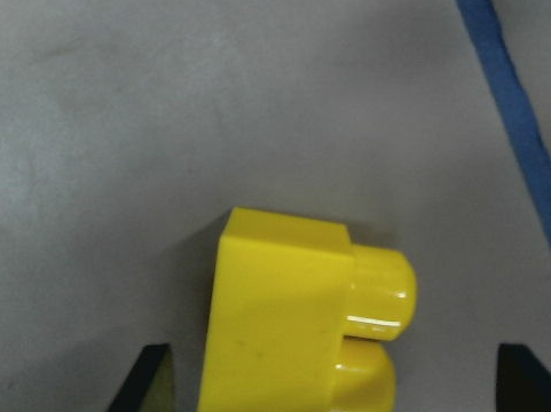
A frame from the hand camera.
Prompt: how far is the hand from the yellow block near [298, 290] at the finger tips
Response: Approximately 0.027 m.

